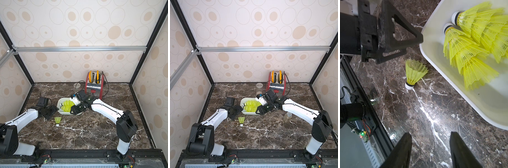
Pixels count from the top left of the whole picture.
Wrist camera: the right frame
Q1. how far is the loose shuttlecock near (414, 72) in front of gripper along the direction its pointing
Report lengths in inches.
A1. Approximately 7.5 inches.

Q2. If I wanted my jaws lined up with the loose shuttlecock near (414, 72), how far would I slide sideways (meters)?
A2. Left 0.048 meters.

